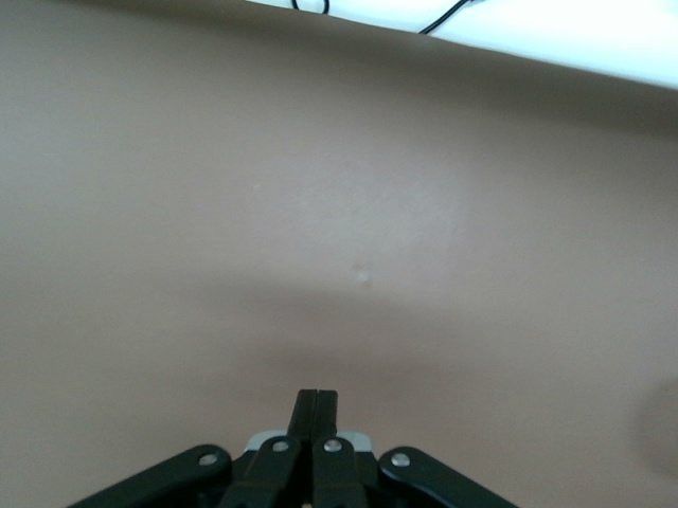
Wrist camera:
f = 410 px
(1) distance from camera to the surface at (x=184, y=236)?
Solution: 0.47 m
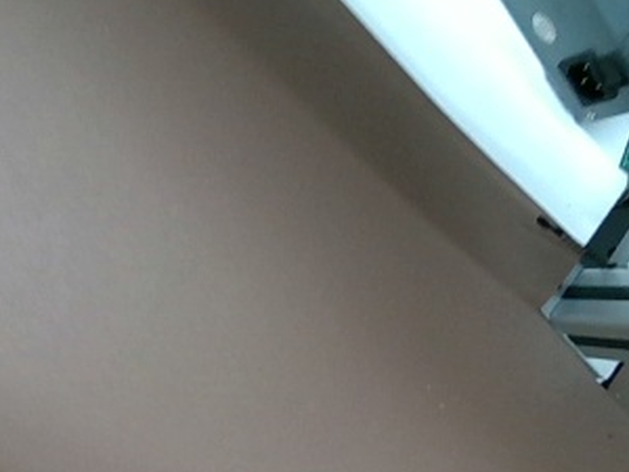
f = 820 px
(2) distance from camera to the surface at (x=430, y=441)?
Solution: 0.45 m
